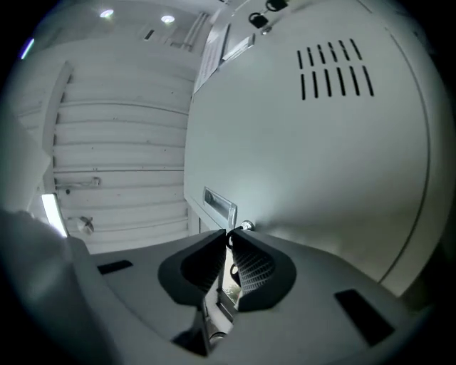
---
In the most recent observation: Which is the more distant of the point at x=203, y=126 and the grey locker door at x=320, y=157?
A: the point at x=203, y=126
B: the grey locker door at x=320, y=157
A: the point at x=203, y=126
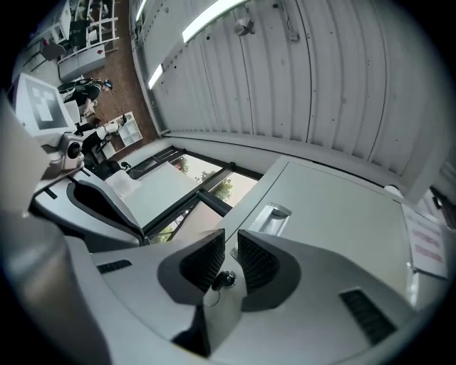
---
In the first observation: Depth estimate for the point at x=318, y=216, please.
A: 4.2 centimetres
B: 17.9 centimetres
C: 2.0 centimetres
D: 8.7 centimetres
D: 8.7 centimetres
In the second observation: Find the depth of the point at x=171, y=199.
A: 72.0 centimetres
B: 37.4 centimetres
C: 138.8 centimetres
C: 138.8 centimetres
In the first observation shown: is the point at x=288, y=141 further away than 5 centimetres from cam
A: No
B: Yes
B: Yes
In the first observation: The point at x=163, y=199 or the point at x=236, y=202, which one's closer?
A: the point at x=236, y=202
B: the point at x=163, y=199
A: the point at x=236, y=202
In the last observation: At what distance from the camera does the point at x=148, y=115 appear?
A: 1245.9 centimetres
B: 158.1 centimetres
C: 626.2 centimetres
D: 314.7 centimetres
D: 314.7 centimetres
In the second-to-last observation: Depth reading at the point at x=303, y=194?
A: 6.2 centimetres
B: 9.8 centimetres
B: 9.8 centimetres
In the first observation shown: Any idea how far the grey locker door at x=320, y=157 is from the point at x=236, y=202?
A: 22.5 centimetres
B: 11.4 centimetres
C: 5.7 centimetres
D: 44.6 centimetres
B: 11.4 centimetres
